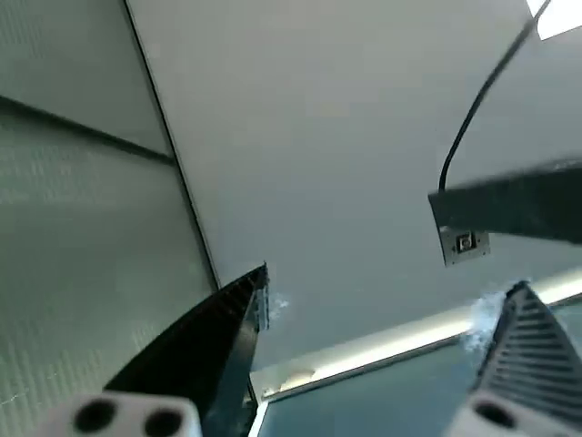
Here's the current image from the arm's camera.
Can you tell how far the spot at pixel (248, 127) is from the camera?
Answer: ~1.9 m
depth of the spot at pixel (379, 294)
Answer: ~2.0 m
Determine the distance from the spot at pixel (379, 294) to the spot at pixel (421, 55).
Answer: ~1.1 m
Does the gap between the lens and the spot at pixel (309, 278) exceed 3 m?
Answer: no
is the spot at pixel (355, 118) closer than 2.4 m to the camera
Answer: yes
